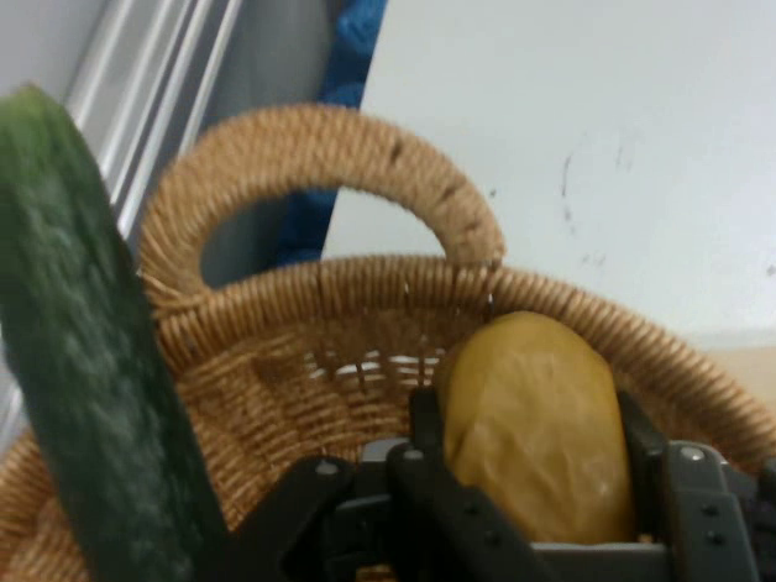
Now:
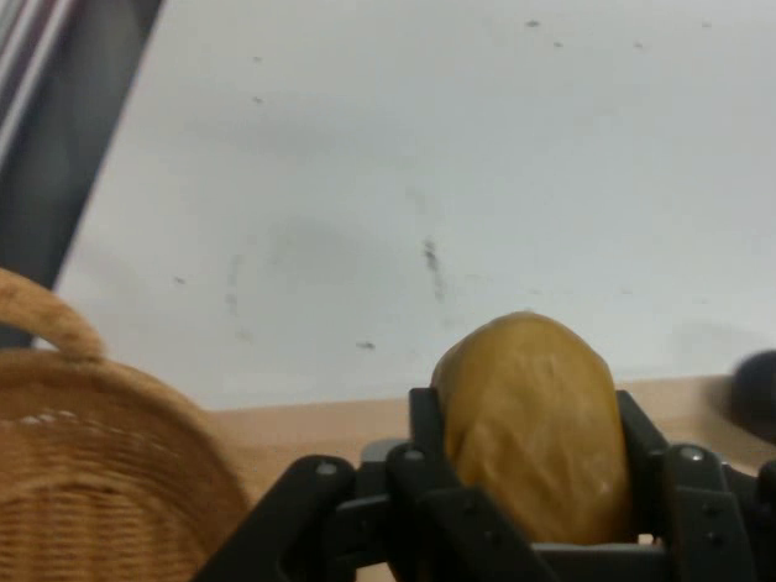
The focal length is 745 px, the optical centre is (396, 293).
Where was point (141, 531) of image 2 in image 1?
hidden
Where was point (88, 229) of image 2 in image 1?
hidden
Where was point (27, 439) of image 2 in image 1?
[352, 391]
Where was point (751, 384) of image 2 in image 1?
out of view
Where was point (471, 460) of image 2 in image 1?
moved
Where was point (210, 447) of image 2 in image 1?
[701, 391]
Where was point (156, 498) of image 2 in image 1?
hidden
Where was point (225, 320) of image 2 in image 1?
[563, 242]
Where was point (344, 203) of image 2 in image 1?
[707, 83]
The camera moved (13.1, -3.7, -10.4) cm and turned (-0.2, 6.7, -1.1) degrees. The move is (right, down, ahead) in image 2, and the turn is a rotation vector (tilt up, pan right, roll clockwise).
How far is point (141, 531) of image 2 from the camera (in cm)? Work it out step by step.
Match in image 1: hidden, so can't triangulate
Depth by eye ≈ 35.3 cm
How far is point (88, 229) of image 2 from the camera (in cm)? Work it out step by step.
Match in image 1: hidden, so can't triangulate
Depth by eye ≈ 46.1 cm
